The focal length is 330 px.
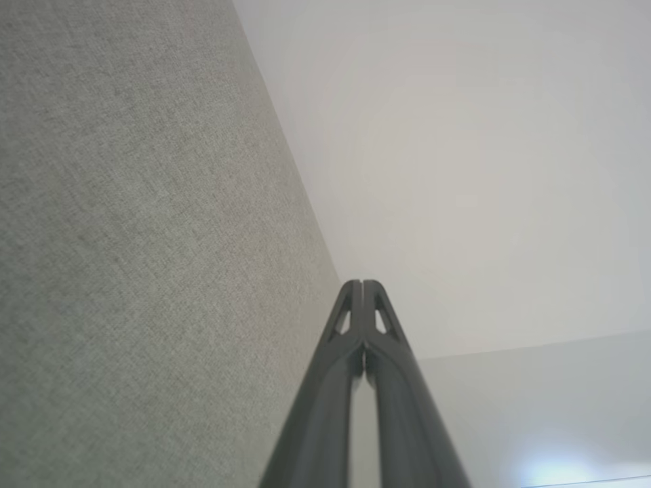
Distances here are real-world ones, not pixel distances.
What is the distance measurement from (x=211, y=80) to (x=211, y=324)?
185 mm

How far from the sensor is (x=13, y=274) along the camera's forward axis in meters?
0.128

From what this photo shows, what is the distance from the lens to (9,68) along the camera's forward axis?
0.134m

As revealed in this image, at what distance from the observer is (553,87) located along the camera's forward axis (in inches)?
16.22

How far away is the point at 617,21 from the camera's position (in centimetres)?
34.0

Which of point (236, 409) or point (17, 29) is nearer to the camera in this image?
point (17, 29)

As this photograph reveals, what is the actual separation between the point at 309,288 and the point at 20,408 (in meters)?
0.272

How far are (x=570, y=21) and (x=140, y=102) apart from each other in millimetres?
485

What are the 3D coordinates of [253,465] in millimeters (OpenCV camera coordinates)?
(-47, 147, 227)

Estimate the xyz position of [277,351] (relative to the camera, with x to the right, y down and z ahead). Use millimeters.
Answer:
(-40, 89, 285)

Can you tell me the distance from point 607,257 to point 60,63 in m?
0.696

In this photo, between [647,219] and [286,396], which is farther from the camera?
[647,219]

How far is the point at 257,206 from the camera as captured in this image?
300 millimetres

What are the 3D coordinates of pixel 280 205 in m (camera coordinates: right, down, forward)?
(-0.046, -0.040, 0.351)

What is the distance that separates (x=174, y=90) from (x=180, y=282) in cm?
12.3

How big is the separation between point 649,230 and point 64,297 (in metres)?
0.692

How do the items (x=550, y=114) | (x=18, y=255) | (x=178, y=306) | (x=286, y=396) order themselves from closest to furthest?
(x=18, y=255), (x=178, y=306), (x=286, y=396), (x=550, y=114)

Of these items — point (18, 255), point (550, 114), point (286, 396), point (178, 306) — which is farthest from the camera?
point (550, 114)

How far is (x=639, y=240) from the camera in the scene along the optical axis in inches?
18.49

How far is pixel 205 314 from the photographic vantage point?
0.211 metres

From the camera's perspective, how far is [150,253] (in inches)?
7.15

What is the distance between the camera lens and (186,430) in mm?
185

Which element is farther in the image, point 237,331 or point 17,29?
point 237,331
